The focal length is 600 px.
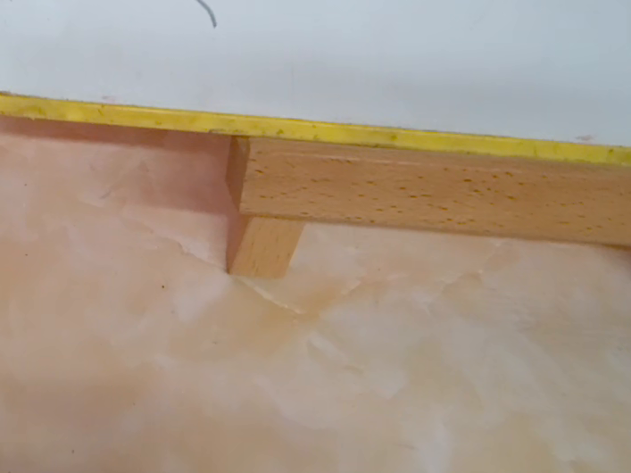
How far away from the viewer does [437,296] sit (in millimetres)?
239

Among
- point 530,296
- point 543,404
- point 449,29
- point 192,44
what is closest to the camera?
point 192,44

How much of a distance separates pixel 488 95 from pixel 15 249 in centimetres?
15.5

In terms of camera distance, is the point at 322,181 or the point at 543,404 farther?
the point at 543,404

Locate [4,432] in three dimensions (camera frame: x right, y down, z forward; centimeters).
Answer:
(-8.7, 5.3, 15.4)

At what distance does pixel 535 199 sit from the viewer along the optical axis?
0.645ft

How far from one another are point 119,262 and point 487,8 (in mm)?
130

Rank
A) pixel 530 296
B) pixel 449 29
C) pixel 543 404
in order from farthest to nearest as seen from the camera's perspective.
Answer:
pixel 530 296
pixel 543 404
pixel 449 29

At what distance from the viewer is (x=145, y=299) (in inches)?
7.77

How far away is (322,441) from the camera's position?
0.618 ft

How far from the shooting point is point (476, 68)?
20.0cm

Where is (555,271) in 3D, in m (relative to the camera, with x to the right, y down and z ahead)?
(0.080, 0.013, 0.264)

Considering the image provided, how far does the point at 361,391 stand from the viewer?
0.204 metres

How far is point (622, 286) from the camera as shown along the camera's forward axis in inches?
10.56

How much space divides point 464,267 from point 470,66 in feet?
0.252

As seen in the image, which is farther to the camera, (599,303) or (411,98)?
(599,303)

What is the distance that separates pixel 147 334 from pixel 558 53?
0.463 ft

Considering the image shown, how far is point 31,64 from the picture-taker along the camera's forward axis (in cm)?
16.0

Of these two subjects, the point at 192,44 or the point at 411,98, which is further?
the point at 411,98

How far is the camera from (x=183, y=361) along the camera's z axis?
0.617 feet

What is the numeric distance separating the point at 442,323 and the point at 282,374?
62 mm

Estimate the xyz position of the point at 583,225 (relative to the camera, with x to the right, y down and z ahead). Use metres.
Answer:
(0.069, -0.003, 0.204)

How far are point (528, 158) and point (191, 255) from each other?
10.3 centimetres
